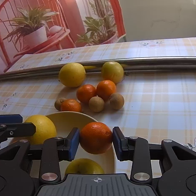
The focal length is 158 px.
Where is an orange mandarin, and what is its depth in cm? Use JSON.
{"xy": [96, 137], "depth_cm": 12.3}
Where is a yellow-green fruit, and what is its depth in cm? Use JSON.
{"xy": [84, 165], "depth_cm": 15.9}
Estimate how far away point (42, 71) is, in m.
0.42
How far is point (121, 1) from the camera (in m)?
1.14
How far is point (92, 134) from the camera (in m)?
0.12
